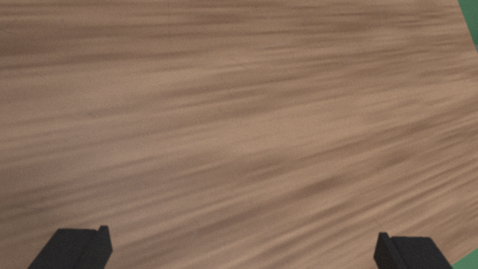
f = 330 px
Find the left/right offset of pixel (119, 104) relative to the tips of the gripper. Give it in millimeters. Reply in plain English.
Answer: Centering the tool tip on pixel (119, 104) calls for a sideways translation of 47 millimeters left.
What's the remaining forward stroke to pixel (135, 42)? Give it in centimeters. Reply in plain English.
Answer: Ignoring sideways offset, pixel (135, 42) is ahead of the fingertips along the gripper's pointing direction by 6.1 centimeters.
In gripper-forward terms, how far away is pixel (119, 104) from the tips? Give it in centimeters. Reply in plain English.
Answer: The gripper's remaining advance to be level with pixel (119, 104) is 4.3 centimeters.
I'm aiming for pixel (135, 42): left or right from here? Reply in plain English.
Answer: Aligning the TCP with pixel (135, 42) requires a shift to the left.
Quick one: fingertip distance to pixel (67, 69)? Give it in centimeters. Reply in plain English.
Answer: Distance from the claw tips to pixel (67, 69) is estimated at 8.6 centimeters.
